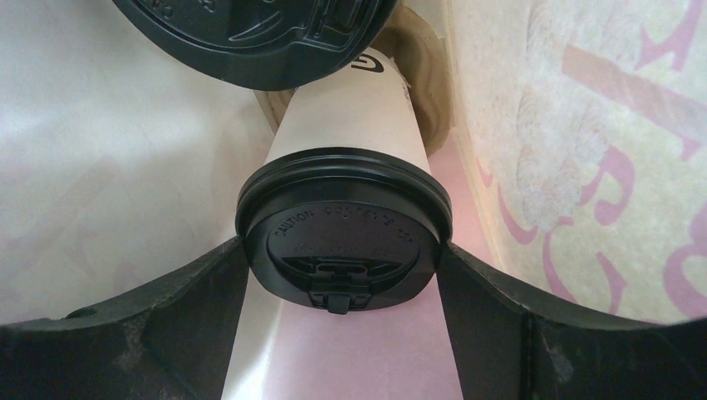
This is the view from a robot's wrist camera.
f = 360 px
Q1. Fingertips to the black lid at column 344, row 216, what's the distance, in centimeters? Just the number.
A1. 3.2

